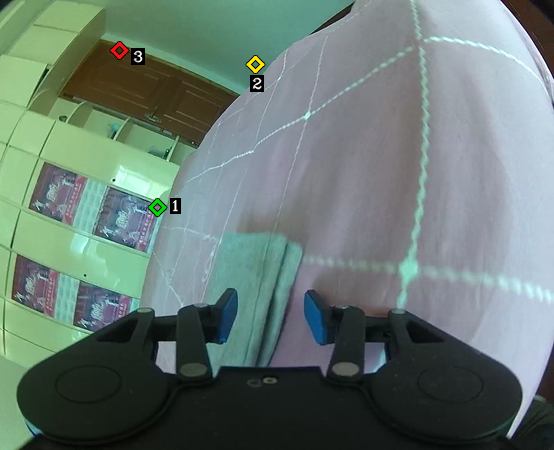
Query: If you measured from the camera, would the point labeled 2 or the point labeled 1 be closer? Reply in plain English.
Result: It's the point labeled 1.
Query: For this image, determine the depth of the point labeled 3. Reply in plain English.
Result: 1.76 metres.
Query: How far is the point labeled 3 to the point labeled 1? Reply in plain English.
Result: Approximately 1.79 metres.
